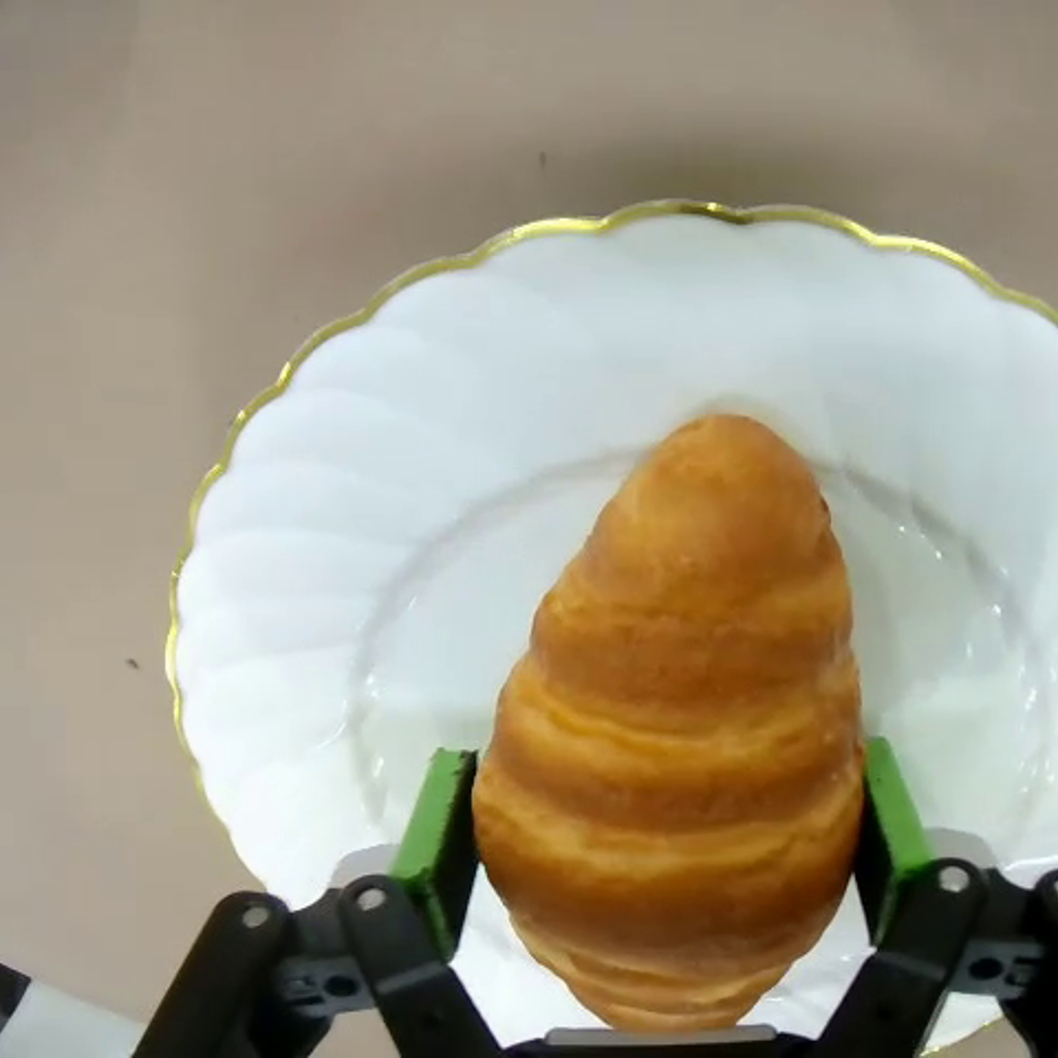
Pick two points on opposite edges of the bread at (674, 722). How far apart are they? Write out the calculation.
True span ~ 5.7 cm
Endpoints: (494, 722), (860, 722)
Span in the image = 860 - 494 = 366 px
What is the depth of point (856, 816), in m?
0.117
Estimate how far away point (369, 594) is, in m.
0.142
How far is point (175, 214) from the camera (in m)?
0.125
